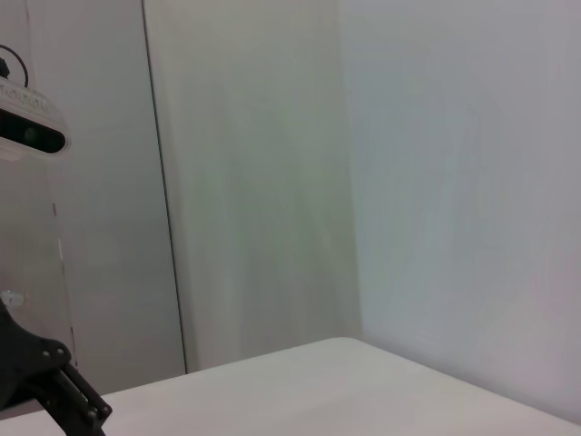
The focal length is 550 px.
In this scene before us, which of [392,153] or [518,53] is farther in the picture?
[392,153]

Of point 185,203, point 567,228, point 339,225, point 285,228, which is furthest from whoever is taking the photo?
point 185,203

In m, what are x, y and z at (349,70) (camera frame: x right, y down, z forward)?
(0.068, -0.190, 0.700)

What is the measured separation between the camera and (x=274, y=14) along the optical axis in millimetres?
1090

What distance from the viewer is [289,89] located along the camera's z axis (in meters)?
1.086

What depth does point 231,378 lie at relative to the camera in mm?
695

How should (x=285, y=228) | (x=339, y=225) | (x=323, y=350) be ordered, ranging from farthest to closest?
1. (x=285, y=228)
2. (x=339, y=225)
3. (x=323, y=350)

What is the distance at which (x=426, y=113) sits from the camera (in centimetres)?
60.0

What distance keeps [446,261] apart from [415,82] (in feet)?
0.656

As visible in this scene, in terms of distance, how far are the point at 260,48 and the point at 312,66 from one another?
0.193m

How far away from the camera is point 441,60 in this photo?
1.883 ft

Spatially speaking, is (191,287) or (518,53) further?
(191,287)

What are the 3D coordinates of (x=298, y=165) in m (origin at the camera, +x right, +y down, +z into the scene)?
(0.003, -0.108, 1.093)

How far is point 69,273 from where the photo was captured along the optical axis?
1.598 meters

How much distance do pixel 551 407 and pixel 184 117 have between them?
122.8 cm

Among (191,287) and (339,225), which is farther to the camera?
(191,287)

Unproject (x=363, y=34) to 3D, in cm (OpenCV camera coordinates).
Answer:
(8.1, -22.5, 66.9)

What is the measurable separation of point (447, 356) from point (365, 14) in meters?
0.411

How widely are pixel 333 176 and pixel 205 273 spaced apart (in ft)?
2.214

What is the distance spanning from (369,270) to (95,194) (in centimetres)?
113.3

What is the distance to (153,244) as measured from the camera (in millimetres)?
1713

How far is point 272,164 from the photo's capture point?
1172 mm

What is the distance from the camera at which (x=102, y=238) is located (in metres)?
1.633
